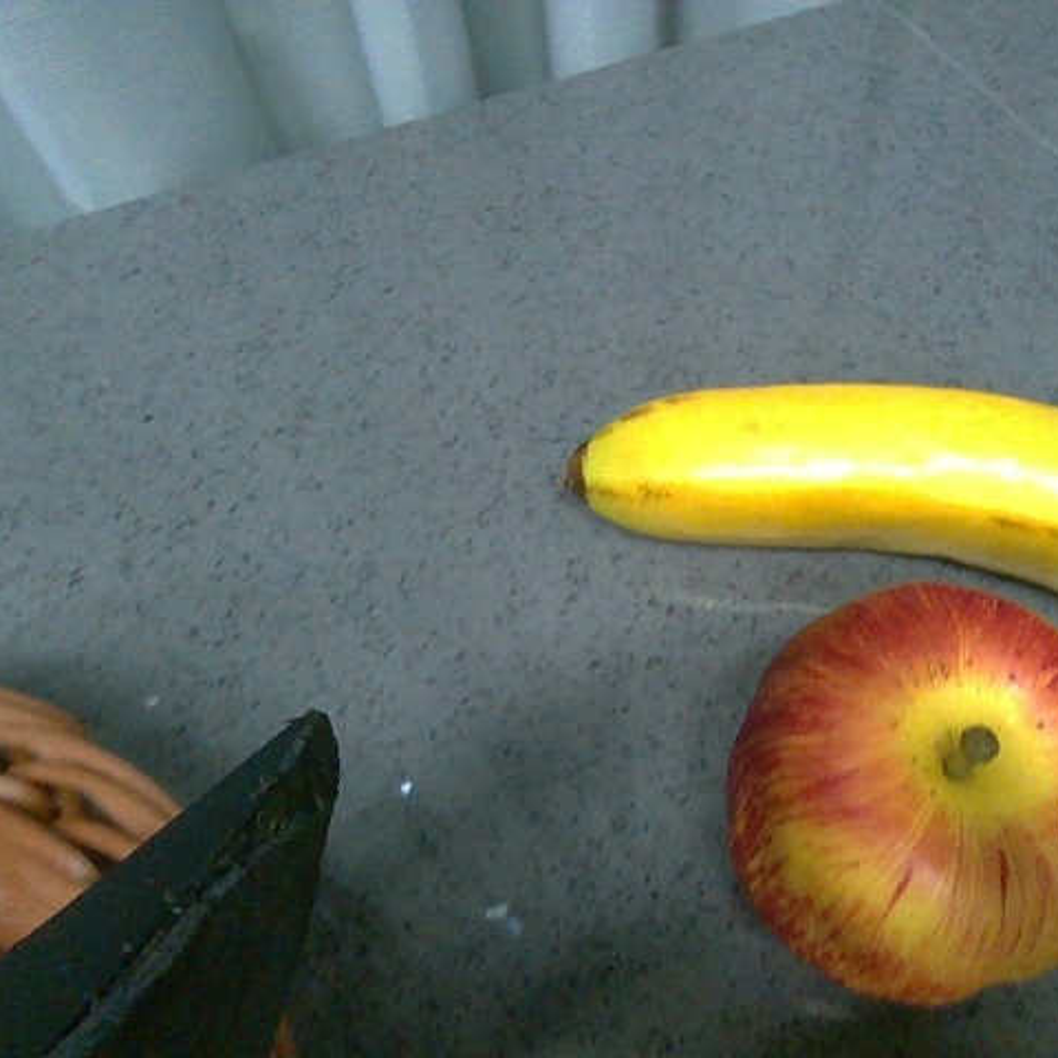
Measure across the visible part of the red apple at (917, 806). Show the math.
True span ~ 6.8 cm
Opposite edges: (906, 1003), (931, 585)
Span in the image = sqrt((931 - 906)**2 + (1003 - 585)**2) = 419 px
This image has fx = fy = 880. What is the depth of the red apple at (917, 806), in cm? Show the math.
Depth = focal length * true span / span in the image = 880 * 6.8 / 419 = 14.3 cm
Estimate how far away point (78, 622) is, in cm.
22.8
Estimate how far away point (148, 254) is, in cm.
30.9
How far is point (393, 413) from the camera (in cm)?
26.3
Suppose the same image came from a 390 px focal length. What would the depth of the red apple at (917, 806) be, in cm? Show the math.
Depth = focal length * true span / span in the image = 390 * 6.8 / 419 = 6.3 cm
